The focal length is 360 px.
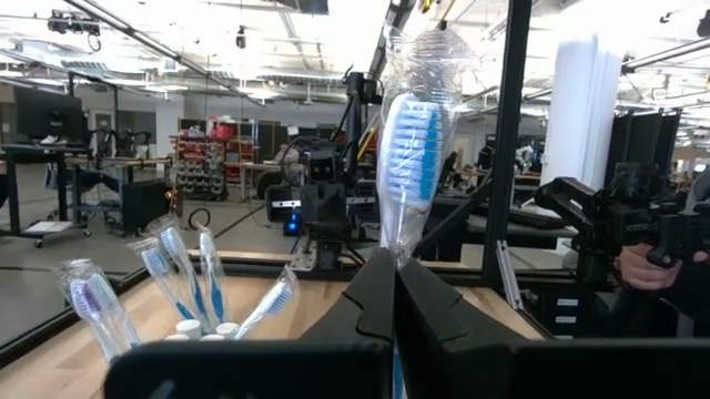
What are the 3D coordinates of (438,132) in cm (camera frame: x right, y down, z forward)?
(2.4, -2.1, 10.6)

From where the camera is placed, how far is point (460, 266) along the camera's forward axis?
869mm

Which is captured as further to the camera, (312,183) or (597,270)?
(597,270)

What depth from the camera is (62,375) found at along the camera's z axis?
0.421m

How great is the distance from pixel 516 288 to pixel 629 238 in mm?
218

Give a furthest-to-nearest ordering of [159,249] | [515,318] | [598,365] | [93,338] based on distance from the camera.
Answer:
1. [515,318]
2. [93,338]
3. [159,249]
4. [598,365]

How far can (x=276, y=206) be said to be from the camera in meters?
0.634

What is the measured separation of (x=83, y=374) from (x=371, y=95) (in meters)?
1.028

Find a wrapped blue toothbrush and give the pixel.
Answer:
(409, 155)

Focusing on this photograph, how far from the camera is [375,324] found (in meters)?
0.063

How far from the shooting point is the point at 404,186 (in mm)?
104

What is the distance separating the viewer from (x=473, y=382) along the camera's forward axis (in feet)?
0.159

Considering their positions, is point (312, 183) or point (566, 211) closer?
point (312, 183)

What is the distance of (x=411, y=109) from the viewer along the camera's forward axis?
0.350 feet

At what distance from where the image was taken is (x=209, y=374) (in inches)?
1.40

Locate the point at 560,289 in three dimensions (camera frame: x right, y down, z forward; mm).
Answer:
(448, 192, 789)

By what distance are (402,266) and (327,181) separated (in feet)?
1.727

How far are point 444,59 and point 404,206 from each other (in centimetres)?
4.6
